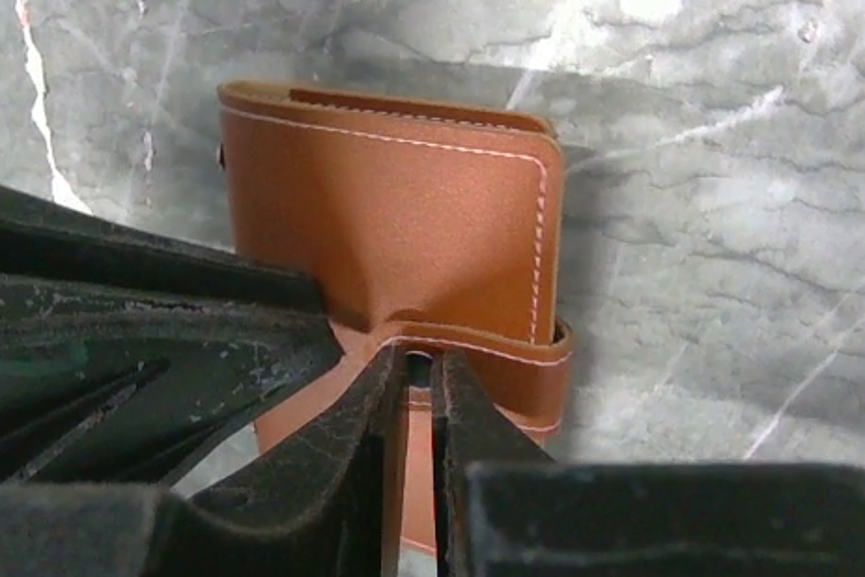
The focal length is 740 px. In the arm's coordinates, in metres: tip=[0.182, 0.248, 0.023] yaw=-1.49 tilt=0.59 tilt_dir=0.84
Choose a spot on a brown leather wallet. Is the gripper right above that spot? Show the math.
Brown leather wallet: pixel (419, 210)
Spot straight below the gripper: (472, 312)
Error right in the picture ≈ -0.004 m
Error up in the picture ≈ 0.030 m
Picture right, in the arm's axes = (cos(yaw), sin(yaw)) = (cos(-1.49), sin(-1.49)) = (0.081, -0.997)
Picture up, in the arm's axes = (-sin(yaw), cos(yaw)) = (0.997, 0.081)
Move = error right × picture right + error up × picture up = -0.004 × (0.081, -0.997) + 0.030 × (0.997, 0.081) = (0.030, 0.006) m
New position = tip + move = (0.182, 0.248) + (0.030, 0.006) = (0.212, 0.254) m
Length of the move = √(0.030² + 0.006²) = 0.031 m
Lined up (within 0.02 m)? 0.031 ≥ 0.02, so no
